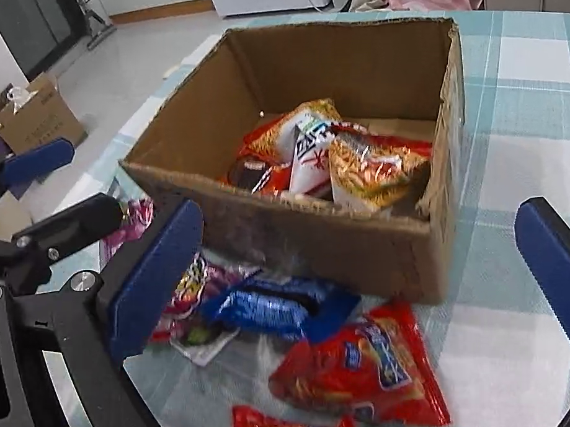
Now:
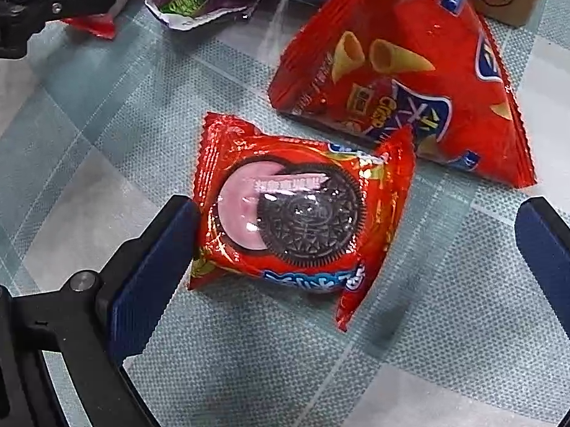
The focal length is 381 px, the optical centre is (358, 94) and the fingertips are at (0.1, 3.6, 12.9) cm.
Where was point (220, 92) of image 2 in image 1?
[238, 384]
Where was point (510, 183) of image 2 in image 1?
[433, 424]
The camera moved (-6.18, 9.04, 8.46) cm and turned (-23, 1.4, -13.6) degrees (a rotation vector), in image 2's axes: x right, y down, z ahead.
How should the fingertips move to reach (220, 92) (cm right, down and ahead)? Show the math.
Match in image 1: (238, 384)
Lens distortion: too large to triangulate
Depth by eye ~ 18.2 cm
Right of the camera ~ -6.9 cm
Down from the camera ~ -0.1 cm
From the fingertips = (right, down, depth) - fingertips = (-6.9, -0.1, 18.2) - (0.1, 3.6, 12.9) = (-7.0, -3.7, 5.3) cm
If I closed now, would that point be between the fingertips? no
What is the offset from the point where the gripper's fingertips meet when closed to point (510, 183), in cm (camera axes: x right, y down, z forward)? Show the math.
Match in image 1: (433, 424)
Lens distortion: too large to triangulate
Depth by eye ~ 14.4 cm
Right of the camera ~ 6.2 cm
Down from the camera ~ 3.6 cm
From the fingertips = (right, down, depth) - fingertips = (6.2, 3.6, 14.4) - (0.1, 3.6, 12.9) = (6.1, 0.0, 1.5) cm
If I closed now, would that point be between the fingertips? no
